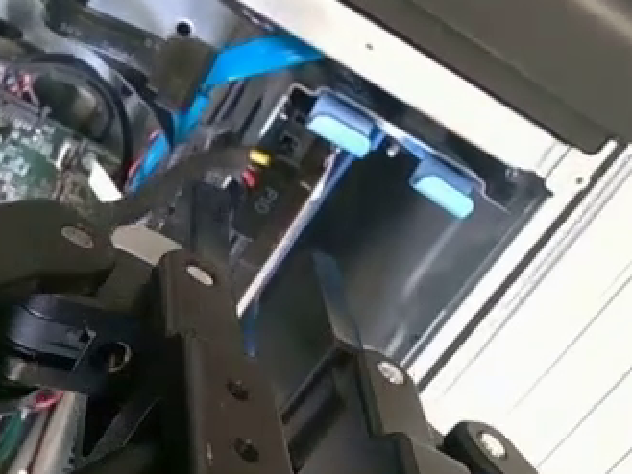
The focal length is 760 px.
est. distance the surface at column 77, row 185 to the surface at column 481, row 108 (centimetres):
20.7
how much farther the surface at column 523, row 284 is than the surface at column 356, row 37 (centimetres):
22.3
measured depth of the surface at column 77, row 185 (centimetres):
33.1
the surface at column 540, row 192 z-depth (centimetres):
19.7
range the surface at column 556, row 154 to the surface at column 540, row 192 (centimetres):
1.3
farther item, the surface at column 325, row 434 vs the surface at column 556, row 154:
surface at column 556, row 154
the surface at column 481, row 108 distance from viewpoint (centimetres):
18.1
